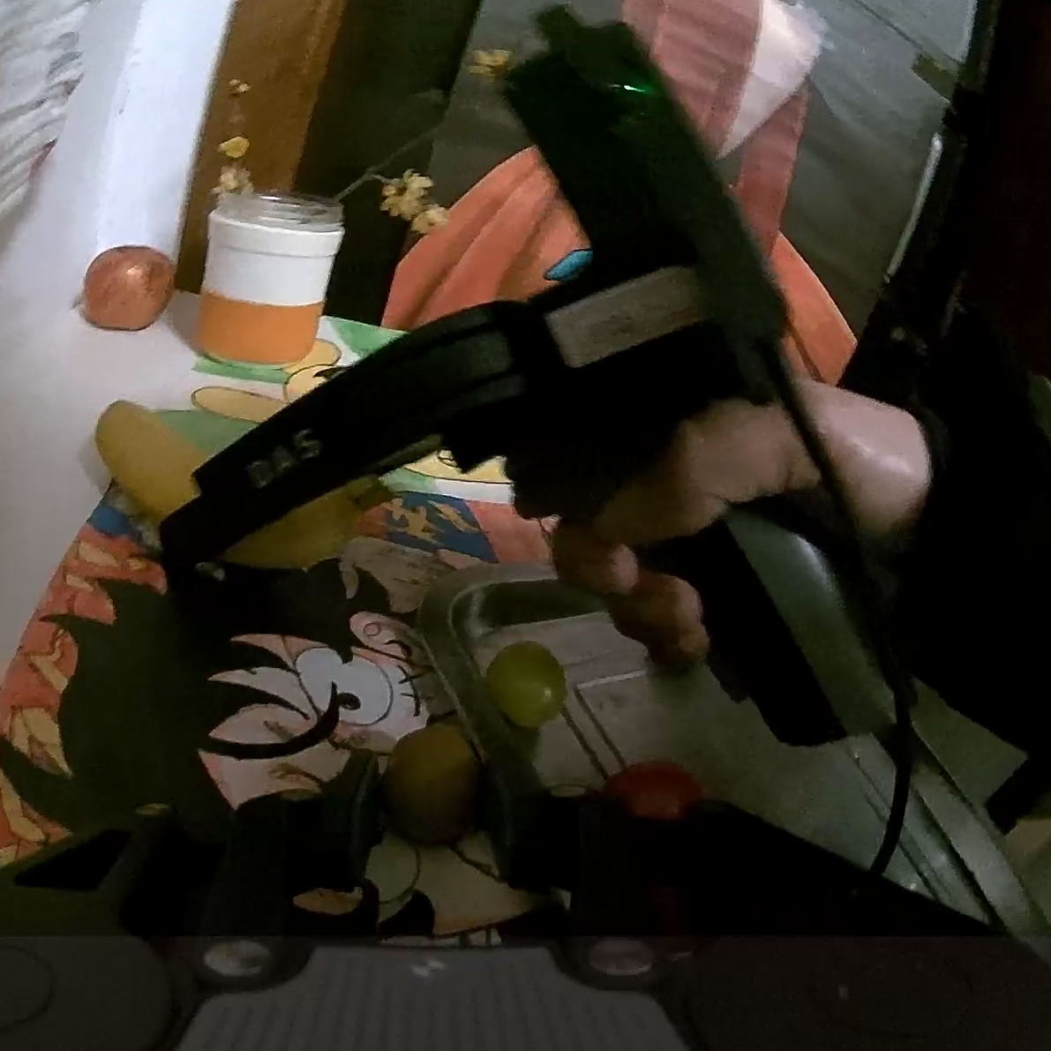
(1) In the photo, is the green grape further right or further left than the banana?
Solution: right
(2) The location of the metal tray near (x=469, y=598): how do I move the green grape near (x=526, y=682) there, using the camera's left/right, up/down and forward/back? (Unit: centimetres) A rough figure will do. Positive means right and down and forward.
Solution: -2, -3, 4
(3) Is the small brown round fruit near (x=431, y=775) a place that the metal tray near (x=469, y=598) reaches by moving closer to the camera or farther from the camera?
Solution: closer
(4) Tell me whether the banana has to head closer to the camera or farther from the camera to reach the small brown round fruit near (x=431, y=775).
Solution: closer
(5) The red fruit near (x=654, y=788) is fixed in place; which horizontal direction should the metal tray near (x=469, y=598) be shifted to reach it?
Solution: right
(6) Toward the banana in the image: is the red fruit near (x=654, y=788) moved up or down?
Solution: up
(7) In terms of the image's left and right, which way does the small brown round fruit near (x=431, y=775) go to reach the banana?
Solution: left
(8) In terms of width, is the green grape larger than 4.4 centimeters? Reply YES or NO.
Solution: NO
